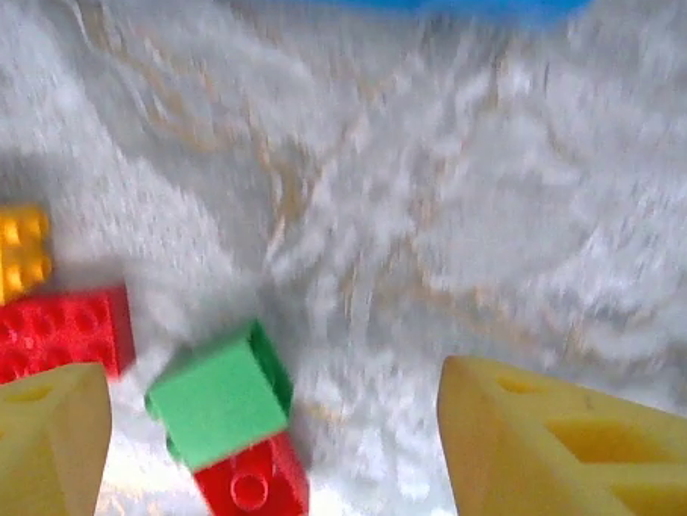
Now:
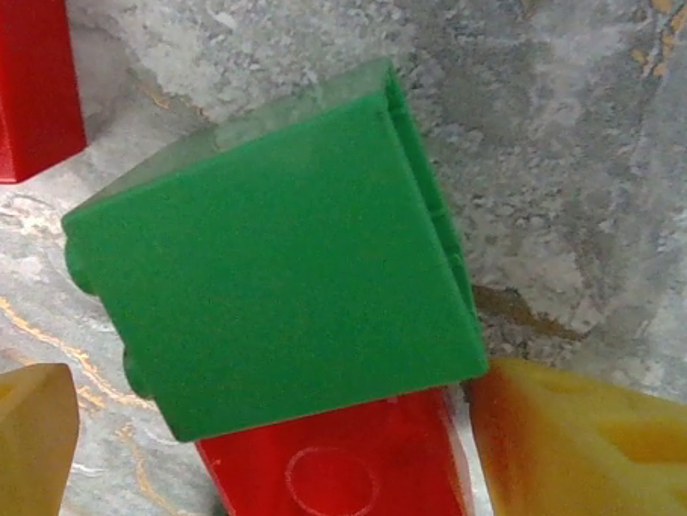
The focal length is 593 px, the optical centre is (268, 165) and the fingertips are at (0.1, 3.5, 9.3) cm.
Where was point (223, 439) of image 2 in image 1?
[205, 474]
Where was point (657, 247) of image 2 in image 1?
[364, 379]
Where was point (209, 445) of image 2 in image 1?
[198, 476]
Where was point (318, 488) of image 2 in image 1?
[244, 493]
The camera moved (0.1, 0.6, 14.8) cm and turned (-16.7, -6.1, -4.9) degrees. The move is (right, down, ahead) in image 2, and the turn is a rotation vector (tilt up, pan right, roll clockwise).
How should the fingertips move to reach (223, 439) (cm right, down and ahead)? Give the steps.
Same point in image 1: (205, 474)
Lens distortion: small
Without the rotation = (205, 474) rotated by (16.7, 6.1, 4.9) degrees = (255, 274)
Parallax in y = 274 - 439 = -165 px
Pixels from centre = 274 - 165 = 109 px
Depth = (focal length · move down - pixels from centre · move ahead) / parallax = (593 · 0.6 - 109 · 14.8) / (-165) = (355.8 - 1613.2) / (-165) = -1257.4 / (-165) = 7.6 cm
Right of the camera = (x - centre x) · depth / focal length = (223 - 268) · 7.6 / 593 = -0.6 cm
Down from the camera = (y - centre y) · depth / focal length = (439 - 165) · 7.6 / 593 = 3.5 cm
Offset = (right, down, depth) - fingertips = (-0.6, 3.5, 7.6) - (0.1, 3.5, 9.3) = (-0.7, 0.0, -1.7) cm
Between the fingers? yes
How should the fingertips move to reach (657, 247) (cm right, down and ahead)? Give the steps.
Same point in image 1: (364, 379)
Lens distortion: small
Without the rotation = (364, 379) rotated by (16.7, 6.1, 4.9) degrees = (412, 210)
Parallax in x = 412 - 657 = -245 px
Pixels from centre = 412 - 268 = 144 px
Depth = (focal length · move right - pixels from centre · move ahead) / parallax = (593 · 0.1 - 144 · 14.8) / (-245) = (59.3 - 2131.2) / (-245) = -2071.9 / (-245) = 8.5 cm
Right of the camera = (x - centre x) · depth / focal length = (657 - 268) · 8.5 / 593 = 5.6 cm
Down from the camera = (y - centre y) · depth / focal length = (247 - 165) · 8.5 / 593 = 1.2 cm
Offset = (right, down, depth) - fingertips = (5.6, 1.2, 8.5) - (0.1, 3.5, 9.3) = (5.5, -2.3, -0.8) cm
Between the fingers? no
